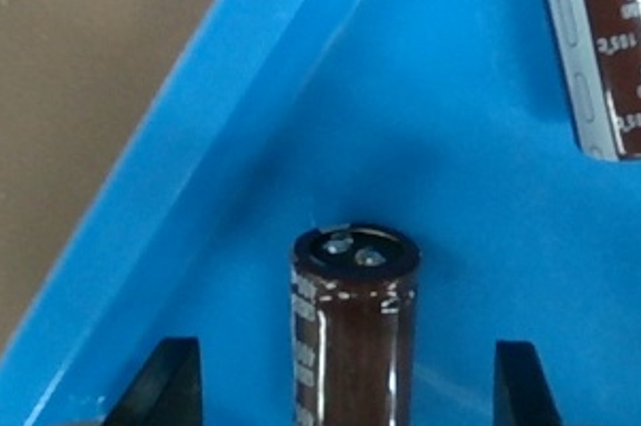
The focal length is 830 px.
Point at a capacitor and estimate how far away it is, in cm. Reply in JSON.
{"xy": [348, 367], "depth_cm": 17.4}
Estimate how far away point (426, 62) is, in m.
0.190
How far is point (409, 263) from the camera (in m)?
0.180
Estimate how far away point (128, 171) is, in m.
0.168
